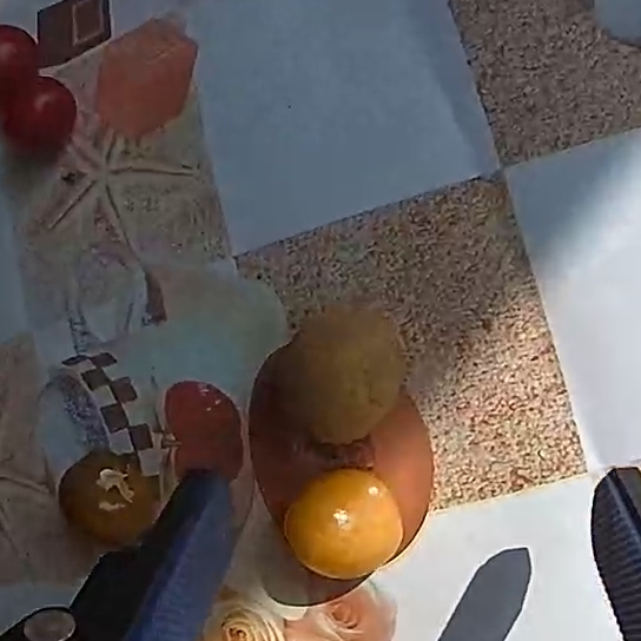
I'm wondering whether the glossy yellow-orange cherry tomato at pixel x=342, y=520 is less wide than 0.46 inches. No
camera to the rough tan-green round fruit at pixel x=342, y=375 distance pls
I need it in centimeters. Around 13.5 centimeters
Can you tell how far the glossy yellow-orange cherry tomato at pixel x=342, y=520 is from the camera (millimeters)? Around 137 millimeters
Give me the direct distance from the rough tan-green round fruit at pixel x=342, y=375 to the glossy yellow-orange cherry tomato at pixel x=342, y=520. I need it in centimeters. Around 2.9 centimeters
